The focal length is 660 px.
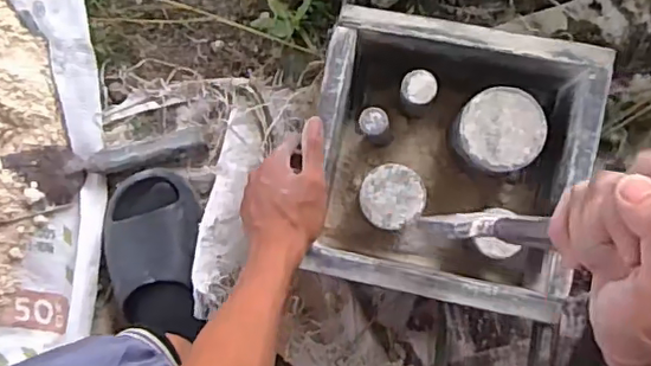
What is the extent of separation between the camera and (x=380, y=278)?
1.903 ft

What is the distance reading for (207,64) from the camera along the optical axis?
0.73 metres

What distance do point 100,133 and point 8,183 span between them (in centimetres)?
11.0

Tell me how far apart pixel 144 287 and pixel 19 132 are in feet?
0.76

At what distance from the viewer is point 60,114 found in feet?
2.39

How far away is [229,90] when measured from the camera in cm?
71.2

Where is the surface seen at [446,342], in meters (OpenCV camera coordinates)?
(0.131, 0.173, 0.718)

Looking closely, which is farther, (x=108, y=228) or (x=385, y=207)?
(x=108, y=228)

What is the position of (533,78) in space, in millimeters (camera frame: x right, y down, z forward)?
(210, -105, 667)

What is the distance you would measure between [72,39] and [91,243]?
223mm

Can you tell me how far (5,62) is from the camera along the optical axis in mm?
725

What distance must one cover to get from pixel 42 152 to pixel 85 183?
5.9 centimetres

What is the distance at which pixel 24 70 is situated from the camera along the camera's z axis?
0.72 metres

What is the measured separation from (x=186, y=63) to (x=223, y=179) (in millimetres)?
143

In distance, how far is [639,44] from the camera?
70.4 centimetres

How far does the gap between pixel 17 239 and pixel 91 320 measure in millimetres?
125

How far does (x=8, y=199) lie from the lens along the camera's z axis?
2.336ft

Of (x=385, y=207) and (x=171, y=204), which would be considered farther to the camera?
(x=171, y=204)

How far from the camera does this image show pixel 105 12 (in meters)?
0.73

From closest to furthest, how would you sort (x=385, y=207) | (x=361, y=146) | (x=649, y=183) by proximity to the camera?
(x=649, y=183), (x=385, y=207), (x=361, y=146)

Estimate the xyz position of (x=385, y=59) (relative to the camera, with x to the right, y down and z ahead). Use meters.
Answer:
(0.063, -0.129, 0.694)

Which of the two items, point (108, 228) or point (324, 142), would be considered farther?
point (108, 228)

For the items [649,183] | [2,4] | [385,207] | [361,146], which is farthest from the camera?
[2,4]
